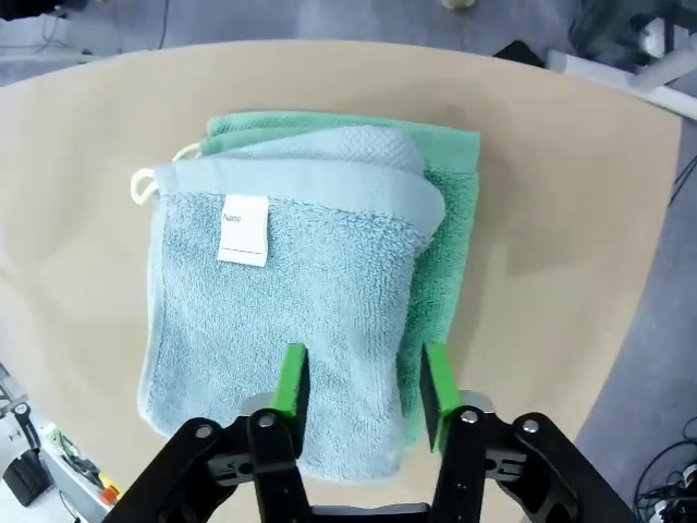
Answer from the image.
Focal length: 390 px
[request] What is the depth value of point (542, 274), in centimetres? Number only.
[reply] 19.5
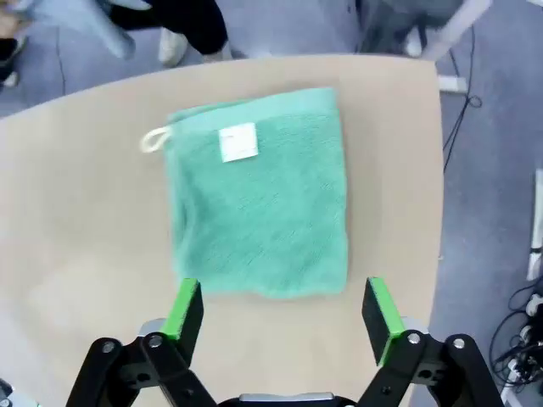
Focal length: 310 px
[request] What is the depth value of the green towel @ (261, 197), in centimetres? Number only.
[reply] 27.8
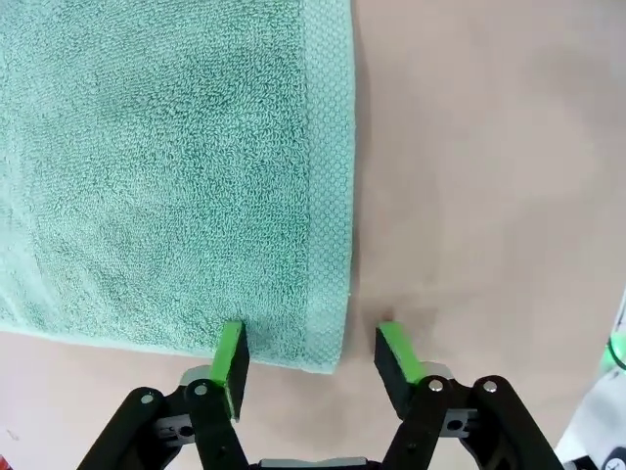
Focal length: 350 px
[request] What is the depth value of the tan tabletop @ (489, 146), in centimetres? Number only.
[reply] 11.9
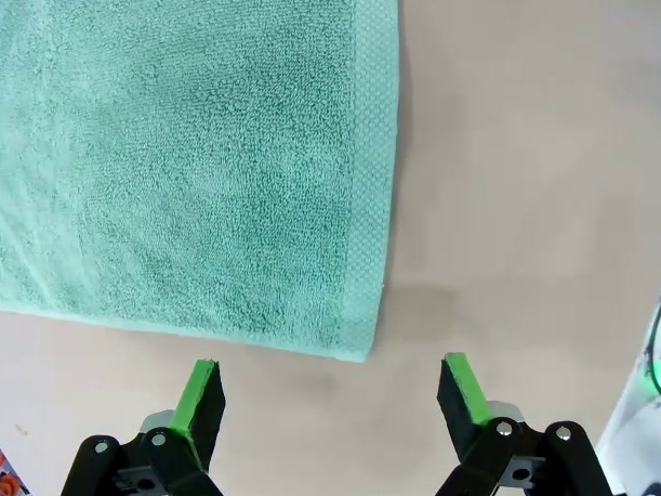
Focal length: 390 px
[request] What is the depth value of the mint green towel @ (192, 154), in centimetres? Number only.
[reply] 16.2
